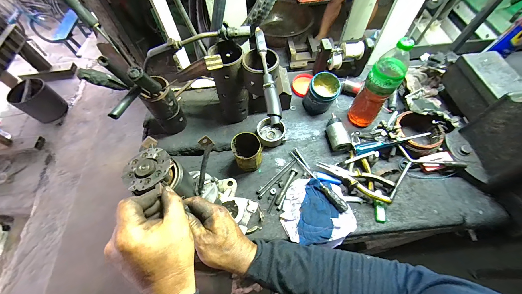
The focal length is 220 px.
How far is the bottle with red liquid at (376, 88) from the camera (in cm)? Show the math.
Edges: (412, 39), (350, 122)
True span across the view ≈ 28.1 cm
Span in the image = √((412 − 350)² + (122 − 39)²) = 104 px
Distance from the camera = focal length × true span ÷ span in the image = 220 × 28.1 ÷ 104 = 59.4 cm
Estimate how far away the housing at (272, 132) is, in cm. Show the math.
Edges: (269, 117), (269, 148)
True span across the view ≈ 9.5 cm
Span in the image = 148 − 117 = 31 px
Distance from the camera = focal length × true span ÷ span in the image = 220 × 9.5 ÷ 31 = 67.4 cm
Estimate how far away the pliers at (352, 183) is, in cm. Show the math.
Edges: (315, 164), (395, 193)
True span across the view ≈ 23.3 cm
Span in the image = √((395 − 315)² + (193 − 164)²) = 85 px
Distance from the camera = focal length × true span ÷ span in the image = 220 × 23.3 ÷ 85 = 60.3 cm
